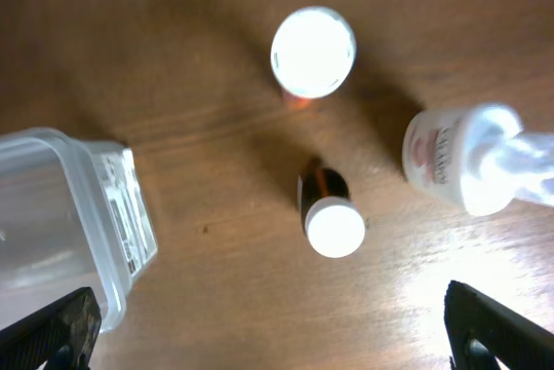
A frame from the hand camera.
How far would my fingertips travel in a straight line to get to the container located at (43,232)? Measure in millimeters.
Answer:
297
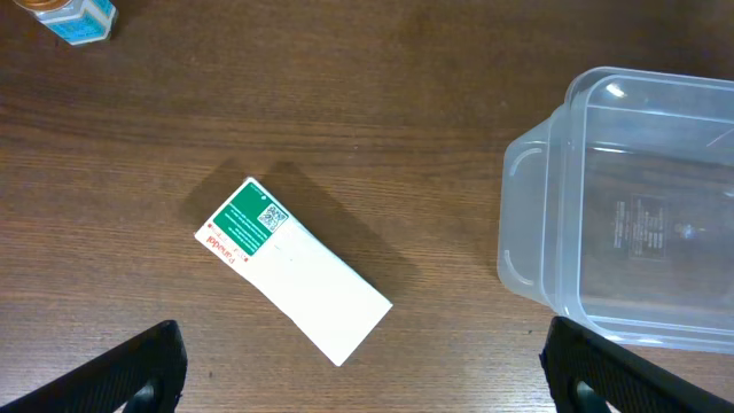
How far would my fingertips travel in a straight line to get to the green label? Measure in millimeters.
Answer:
154
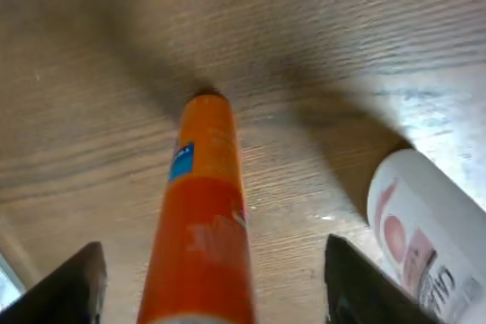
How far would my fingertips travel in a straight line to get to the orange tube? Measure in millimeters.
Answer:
19
